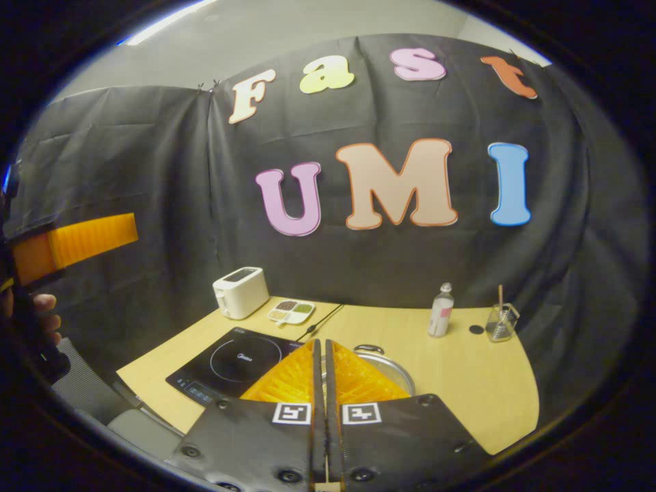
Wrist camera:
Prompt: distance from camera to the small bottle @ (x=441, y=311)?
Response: The small bottle @ (x=441, y=311) appears at a camera distance of 550 mm.

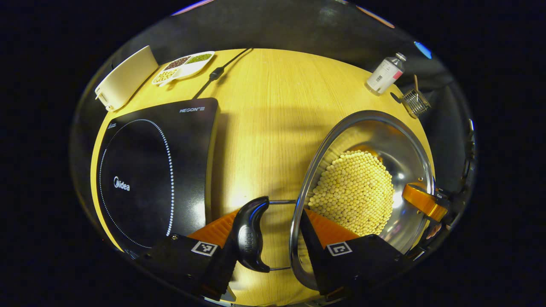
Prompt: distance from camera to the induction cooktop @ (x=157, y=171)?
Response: The induction cooktop @ (x=157, y=171) appears at a camera distance of 99 mm.

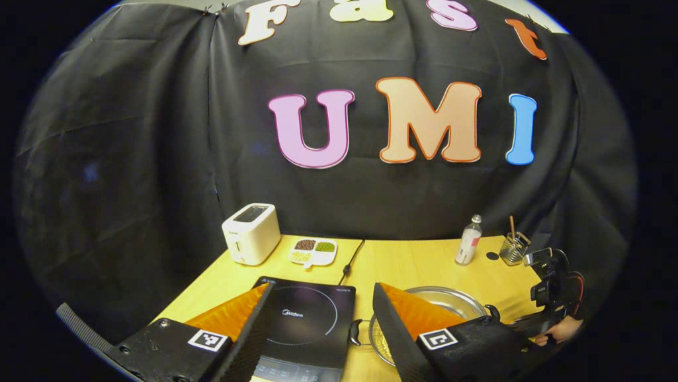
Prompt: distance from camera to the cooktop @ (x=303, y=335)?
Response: The cooktop @ (x=303, y=335) appears at a camera distance of 317 mm.

